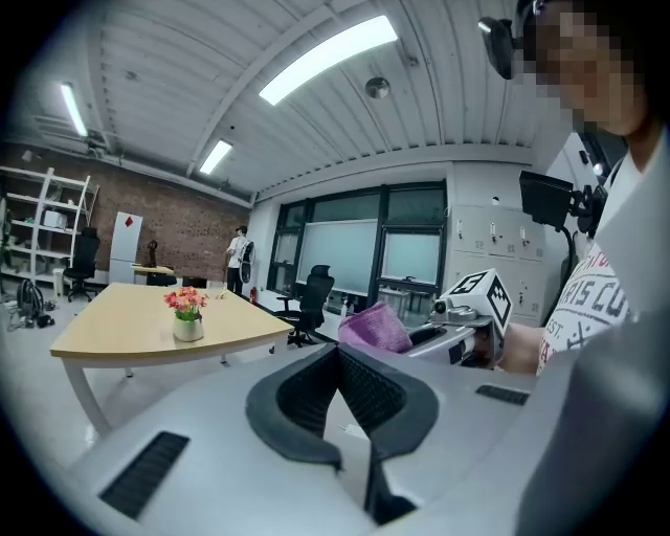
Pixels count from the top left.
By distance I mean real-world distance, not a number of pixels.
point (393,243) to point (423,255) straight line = 50 centimeters.
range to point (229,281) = 300 centimeters.
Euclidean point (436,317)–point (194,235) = 478 centimeters.
